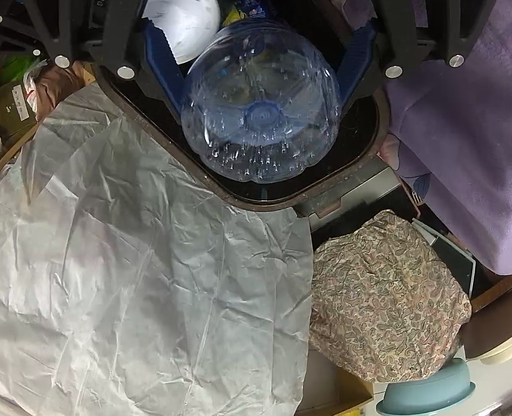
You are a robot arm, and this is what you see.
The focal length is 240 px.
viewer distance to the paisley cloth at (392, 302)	21.7 inches
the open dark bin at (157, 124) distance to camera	8.5 inches
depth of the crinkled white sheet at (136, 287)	12.9 inches
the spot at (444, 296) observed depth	17.6 inches
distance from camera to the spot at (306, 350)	21.3 inches
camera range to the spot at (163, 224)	17.0 inches
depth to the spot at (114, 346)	10.3 inches
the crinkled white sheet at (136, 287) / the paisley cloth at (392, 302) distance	24.3 inches
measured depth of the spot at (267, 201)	11.6 inches
